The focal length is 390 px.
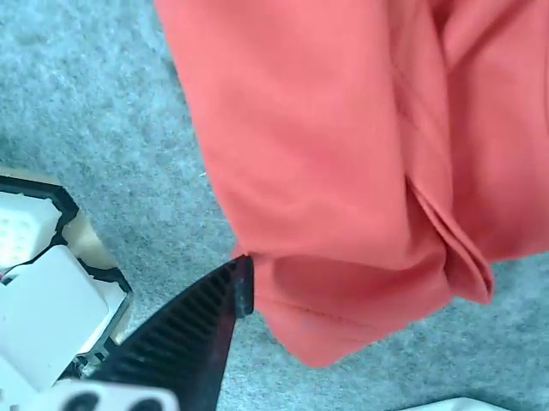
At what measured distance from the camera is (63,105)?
0.540 feet

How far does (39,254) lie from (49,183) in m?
0.04

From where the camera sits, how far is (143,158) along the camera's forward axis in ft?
0.56

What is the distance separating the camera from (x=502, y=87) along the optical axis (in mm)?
120

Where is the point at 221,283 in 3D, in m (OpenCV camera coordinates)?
(-0.018, 0.023, 0.114)

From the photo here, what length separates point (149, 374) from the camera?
3.21 inches

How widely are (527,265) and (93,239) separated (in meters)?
0.20

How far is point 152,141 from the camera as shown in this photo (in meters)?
0.16

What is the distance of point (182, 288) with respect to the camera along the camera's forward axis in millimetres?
204

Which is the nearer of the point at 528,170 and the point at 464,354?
the point at 528,170

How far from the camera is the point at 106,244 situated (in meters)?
0.20

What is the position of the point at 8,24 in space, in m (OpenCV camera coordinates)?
(-0.108, -0.072, 0.151)

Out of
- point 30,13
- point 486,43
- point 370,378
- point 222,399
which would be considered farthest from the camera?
point 222,399

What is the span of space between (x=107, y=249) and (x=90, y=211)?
0.02 metres

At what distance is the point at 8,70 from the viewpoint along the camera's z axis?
0.16 metres

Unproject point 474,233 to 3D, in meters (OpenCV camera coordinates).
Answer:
(0.069, 0.010, 0.140)

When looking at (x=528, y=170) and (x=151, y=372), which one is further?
(x=528, y=170)

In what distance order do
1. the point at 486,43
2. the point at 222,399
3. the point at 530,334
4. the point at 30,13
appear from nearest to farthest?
the point at 486,43 → the point at 30,13 → the point at 530,334 → the point at 222,399

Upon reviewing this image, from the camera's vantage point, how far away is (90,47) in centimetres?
14.9

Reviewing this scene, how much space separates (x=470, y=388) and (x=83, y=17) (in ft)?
0.79

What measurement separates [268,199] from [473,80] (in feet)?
0.26

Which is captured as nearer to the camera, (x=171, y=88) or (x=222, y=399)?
(x=171, y=88)

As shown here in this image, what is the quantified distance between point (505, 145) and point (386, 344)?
114 millimetres
